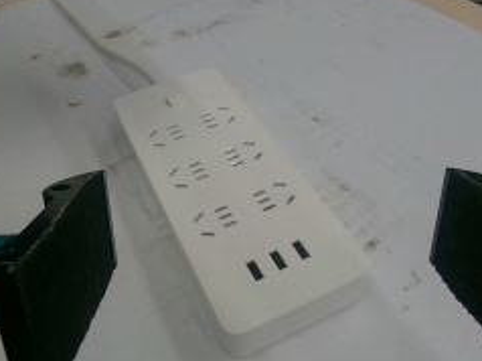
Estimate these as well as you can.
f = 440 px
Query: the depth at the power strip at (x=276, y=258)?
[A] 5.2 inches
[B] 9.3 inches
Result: B
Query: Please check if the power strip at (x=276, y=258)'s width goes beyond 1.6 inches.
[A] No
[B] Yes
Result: B
